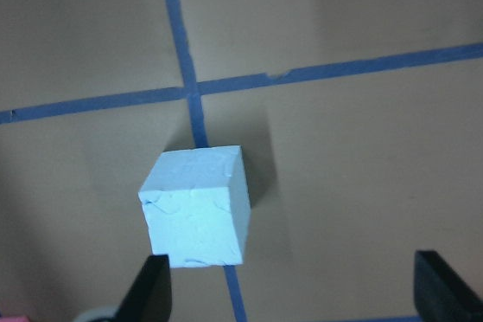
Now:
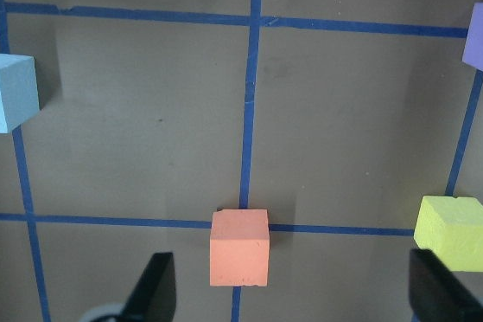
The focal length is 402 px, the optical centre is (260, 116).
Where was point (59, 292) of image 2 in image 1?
out of view
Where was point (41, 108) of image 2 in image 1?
[252, 207]
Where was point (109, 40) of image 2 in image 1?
[340, 107]
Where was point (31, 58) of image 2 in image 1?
[238, 148]
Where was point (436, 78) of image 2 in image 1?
out of view
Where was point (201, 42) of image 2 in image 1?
[475, 87]
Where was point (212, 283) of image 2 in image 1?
out of view
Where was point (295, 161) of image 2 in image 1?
out of view
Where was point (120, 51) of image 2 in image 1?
[356, 119]
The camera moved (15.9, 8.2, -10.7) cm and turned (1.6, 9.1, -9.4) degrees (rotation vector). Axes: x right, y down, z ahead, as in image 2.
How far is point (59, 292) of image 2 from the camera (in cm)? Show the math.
In image 1: out of view, so can't triangulate
Depth ≈ 50.1 cm
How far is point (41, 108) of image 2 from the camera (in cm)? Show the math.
In image 1: (252, 207)
Lens distortion: small
With the camera's turn undone = (252, 207) rotated by (-1.6, -9.1, 9.4) degrees = (171, 213)
Disparity in x = 171 - 41 = 130 px
Pixels from centre = 171 - 260 = -89 px
Depth = (focal length · move right - pixels from centre · move ahead) / disparity = (402 · 15.9 - (-89) · (-10.7)) / 130 = (6391.8 - 952.3) / 130 = 5439.5 / 130 = 41.8 cm
